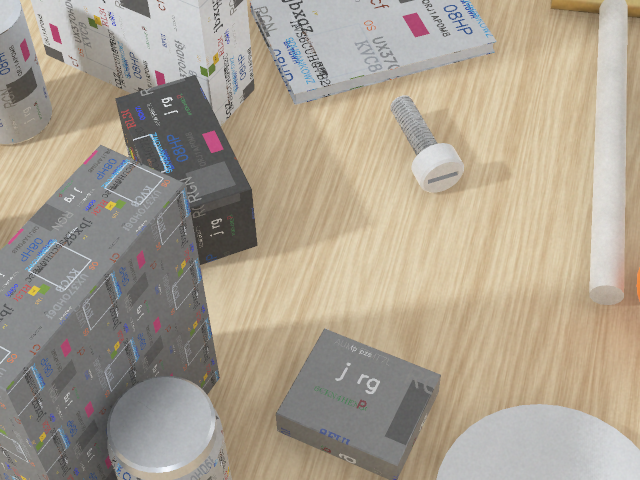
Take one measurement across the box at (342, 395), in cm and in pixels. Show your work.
True size ≈ 9.0 cm
Edges: (297, 376), (420, 429)
Apparent size = √((420 − 297)² + (429 − 376)²) = 134 px
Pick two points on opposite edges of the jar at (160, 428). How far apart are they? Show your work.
True size ≈ 6.6 cm
Edges: (107, 428), (222, 428)
Apparent size = 222 − 107 = 115 px
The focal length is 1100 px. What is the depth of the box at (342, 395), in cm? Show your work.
Depth = focal length × true size / apparent size = 1100 × 9.0 / 134 = 73.9 cm
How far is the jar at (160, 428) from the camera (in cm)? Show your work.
Depth = focal length × true size / apparent size = 1100 × 6.6 / 115 = 63.1 cm
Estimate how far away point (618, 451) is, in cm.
72.3
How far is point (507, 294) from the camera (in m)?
0.816
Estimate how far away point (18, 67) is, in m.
0.859
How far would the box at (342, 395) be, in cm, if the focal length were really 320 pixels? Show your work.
Depth = focal length × true size / apparent size = 320 × 9.0 / 134 = 21.5 cm
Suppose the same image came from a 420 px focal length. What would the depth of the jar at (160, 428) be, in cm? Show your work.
Depth = focal length × true size / apparent size = 420 × 6.6 / 115 = 24.1 cm
